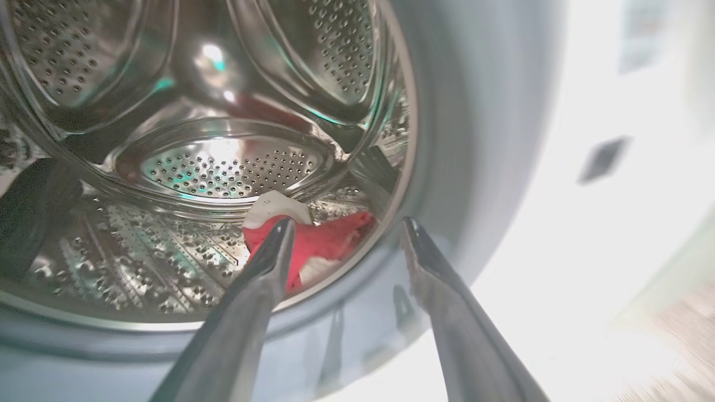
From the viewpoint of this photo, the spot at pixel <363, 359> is 181 mm away.
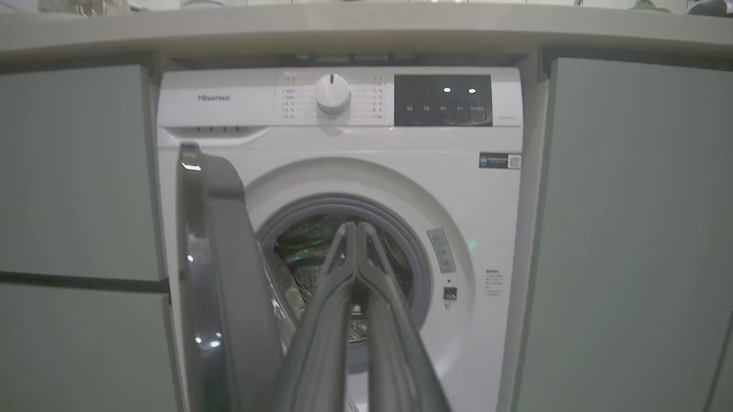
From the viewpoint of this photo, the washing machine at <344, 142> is 433 mm away.
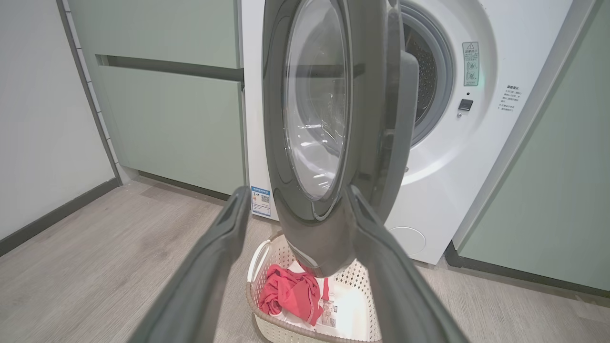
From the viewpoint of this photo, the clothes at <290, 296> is 465 mm away.
